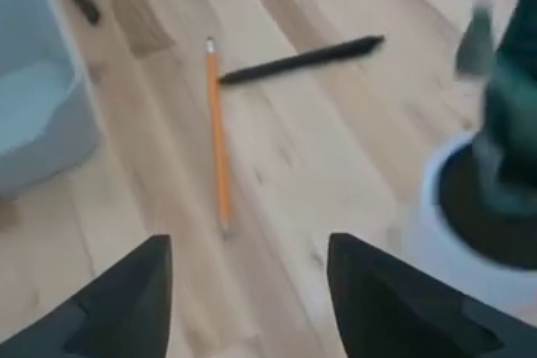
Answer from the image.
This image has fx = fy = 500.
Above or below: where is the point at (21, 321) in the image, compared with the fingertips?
below
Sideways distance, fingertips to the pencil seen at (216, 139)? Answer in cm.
left: 0.2 cm
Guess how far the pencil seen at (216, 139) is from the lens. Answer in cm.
about 40.1 cm
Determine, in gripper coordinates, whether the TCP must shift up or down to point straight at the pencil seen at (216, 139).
down
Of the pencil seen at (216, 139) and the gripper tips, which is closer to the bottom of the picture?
the gripper tips
